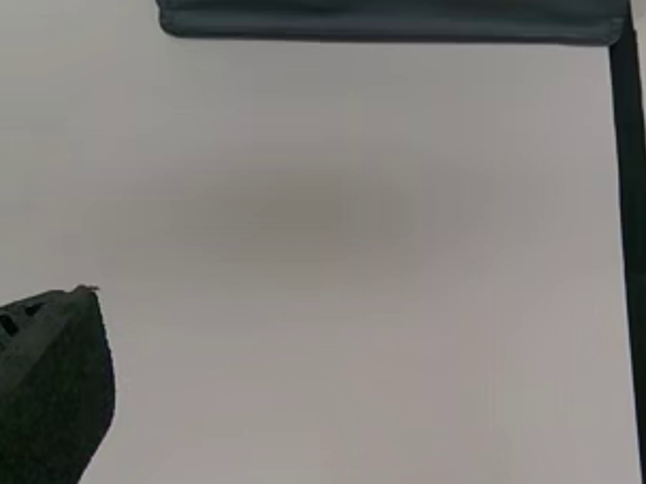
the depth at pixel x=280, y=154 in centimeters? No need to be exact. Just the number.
52
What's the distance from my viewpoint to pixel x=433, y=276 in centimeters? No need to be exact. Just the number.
47
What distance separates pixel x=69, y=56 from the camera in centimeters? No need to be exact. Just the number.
57
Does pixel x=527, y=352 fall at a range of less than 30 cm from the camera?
No.
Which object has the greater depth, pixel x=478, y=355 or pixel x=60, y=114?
pixel x=60, y=114
